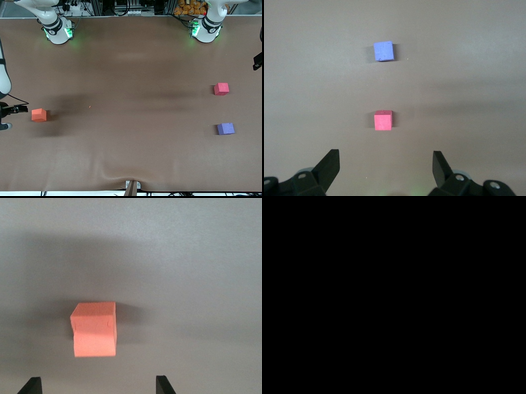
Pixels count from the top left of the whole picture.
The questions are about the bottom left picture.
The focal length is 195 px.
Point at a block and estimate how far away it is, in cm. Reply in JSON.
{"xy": [94, 329], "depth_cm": 26.9}
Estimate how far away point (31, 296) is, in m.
0.32
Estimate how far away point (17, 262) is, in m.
0.30
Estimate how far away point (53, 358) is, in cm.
35.9
